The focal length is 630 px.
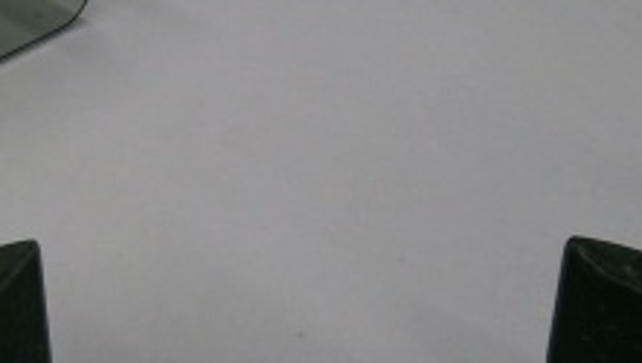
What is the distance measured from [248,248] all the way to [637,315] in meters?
0.090

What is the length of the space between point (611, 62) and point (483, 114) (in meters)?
0.068

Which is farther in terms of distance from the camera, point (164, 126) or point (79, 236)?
point (164, 126)

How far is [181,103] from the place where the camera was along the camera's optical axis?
0.612 ft

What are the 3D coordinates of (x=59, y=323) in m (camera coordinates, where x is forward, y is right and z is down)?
(0.125, -0.055, 0.030)

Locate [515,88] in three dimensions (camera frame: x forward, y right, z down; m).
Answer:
(0.221, 0.063, -0.030)

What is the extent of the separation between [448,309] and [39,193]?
10.3cm

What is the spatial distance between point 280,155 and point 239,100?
2.7cm

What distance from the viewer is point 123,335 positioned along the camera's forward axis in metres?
0.126

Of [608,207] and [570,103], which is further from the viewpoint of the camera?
[570,103]

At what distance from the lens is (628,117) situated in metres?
0.218

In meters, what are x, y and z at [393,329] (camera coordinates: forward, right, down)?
(0.140, 0.016, 0.033)

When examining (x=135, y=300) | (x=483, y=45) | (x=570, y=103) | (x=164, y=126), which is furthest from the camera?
(x=483, y=45)

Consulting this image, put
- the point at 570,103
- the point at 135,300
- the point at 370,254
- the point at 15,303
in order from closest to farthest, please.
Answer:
the point at 15,303 → the point at 135,300 → the point at 370,254 → the point at 570,103

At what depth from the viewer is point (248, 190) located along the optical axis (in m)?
0.164

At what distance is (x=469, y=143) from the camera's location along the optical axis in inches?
7.64

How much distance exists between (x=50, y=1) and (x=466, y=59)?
5.51 inches

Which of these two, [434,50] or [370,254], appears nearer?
[370,254]

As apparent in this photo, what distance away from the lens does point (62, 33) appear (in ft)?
0.669

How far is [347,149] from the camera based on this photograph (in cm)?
18.3

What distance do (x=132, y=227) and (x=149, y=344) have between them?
0.033 metres

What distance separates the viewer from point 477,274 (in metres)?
0.156

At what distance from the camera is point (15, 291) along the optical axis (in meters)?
0.079
